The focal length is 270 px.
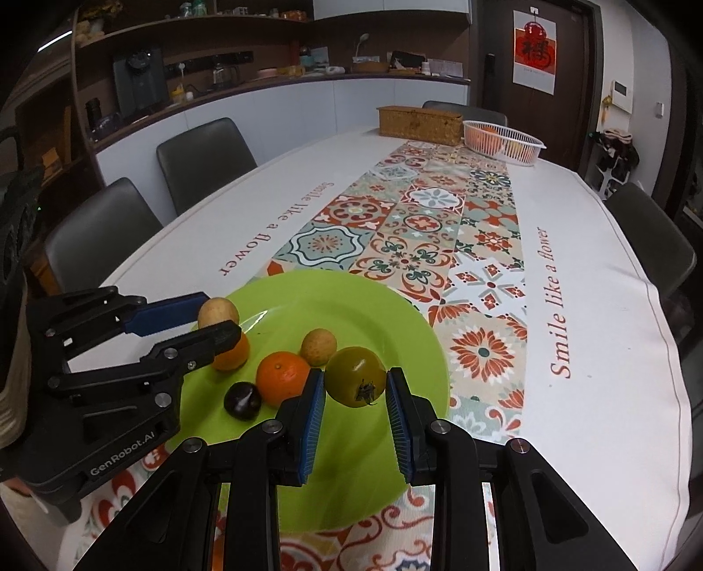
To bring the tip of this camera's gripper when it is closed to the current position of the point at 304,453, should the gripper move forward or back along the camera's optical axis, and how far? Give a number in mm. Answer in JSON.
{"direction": "back", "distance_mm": 59}

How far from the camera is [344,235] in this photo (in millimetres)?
335

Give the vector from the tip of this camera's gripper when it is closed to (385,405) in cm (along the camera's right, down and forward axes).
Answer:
(1.9, 3.5, 4.8)

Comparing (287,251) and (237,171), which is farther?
(237,171)

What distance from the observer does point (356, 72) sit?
1371 millimetres

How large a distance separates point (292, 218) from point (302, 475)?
366mm

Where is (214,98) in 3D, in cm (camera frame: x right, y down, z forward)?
(-58.2, -84.1, 76.5)

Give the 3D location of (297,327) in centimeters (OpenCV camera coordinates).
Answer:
(-5.0, 2.1, 22.9)

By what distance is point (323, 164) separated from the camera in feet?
1.80

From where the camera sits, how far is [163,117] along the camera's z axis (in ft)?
1.99

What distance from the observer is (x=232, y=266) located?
12.03 inches

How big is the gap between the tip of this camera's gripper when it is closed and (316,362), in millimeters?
68

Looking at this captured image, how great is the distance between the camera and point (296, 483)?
2.50 inches

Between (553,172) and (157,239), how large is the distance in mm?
998

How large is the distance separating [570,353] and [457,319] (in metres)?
0.12

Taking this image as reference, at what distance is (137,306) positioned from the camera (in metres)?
0.12

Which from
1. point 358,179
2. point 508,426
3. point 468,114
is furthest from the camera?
point 468,114

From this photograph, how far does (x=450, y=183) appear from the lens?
1.488 feet

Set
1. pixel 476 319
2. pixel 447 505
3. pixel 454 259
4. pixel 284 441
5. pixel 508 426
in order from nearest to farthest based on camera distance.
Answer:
pixel 447 505 → pixel 284 441 → pixel 508 426 → pixel 476 319 → pixel 454 259

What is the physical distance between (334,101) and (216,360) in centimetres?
191.6

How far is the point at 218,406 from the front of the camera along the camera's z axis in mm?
178

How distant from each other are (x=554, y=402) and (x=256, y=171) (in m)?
0.69

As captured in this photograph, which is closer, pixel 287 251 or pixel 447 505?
pixel 447 505

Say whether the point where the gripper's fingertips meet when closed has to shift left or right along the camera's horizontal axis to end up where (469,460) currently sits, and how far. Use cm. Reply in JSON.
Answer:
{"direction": "right", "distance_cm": 3.0}

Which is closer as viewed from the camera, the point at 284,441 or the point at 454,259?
the point at 284,441

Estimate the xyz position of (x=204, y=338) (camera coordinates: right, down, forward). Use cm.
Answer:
(-7.3, 1.7, 11.5)

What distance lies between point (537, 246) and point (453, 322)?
0.21m
